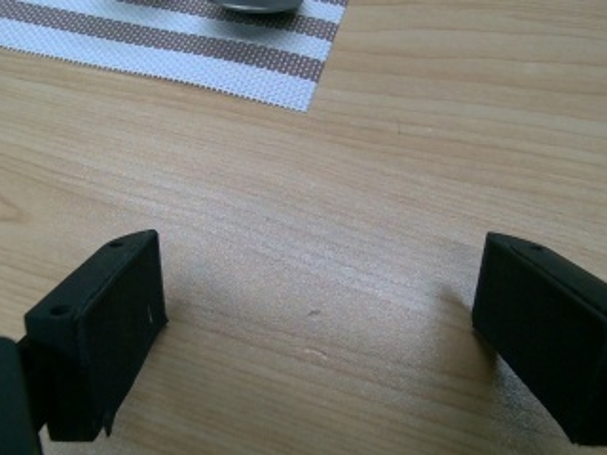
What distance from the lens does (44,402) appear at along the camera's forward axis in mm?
58

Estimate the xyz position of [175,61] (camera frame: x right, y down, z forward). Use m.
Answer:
(-0.046, -0.060, 0.147)

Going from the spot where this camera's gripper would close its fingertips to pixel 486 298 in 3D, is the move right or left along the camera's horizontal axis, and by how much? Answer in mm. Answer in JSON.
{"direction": "right", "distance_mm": 35}

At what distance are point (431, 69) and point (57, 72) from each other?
0.440 feet

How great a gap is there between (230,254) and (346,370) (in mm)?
42

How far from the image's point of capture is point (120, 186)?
0.120 metres

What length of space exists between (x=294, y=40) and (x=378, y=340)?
0.113 meters

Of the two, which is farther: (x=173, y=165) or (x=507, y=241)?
(x=173, y=165)

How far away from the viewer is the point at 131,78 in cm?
14.2

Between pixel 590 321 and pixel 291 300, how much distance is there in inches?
2.49

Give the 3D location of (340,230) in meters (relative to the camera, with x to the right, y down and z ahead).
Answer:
(0.010, 0.001, 0.117)

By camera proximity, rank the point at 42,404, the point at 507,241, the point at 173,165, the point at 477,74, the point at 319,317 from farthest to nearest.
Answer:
the point at 477,74, the point at 173,165, the point at 319,317, the point at 507,241, the point at 42,404

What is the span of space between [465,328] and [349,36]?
0.113 metres

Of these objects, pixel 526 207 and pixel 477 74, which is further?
pixel 477 74

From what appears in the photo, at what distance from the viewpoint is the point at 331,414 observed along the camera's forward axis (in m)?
0.094

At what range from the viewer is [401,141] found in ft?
0.437

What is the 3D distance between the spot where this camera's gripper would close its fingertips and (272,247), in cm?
1.2

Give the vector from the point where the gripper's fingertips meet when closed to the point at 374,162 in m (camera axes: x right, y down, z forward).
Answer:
(0.018, -0.027, 0.016)

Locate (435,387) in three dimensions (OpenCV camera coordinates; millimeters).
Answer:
(31, 38, 98)

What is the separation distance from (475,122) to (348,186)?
51mm

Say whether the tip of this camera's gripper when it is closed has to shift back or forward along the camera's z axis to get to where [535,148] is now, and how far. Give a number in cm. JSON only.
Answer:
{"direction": "forward", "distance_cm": 2.2}

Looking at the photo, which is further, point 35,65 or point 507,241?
point 35,65

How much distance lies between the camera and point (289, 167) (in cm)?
12.6

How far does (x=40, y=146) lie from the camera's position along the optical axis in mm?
127

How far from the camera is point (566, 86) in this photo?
14.9 cm

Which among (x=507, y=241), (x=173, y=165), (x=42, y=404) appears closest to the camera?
(x=42, y=404)

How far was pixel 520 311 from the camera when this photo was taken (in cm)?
7.7
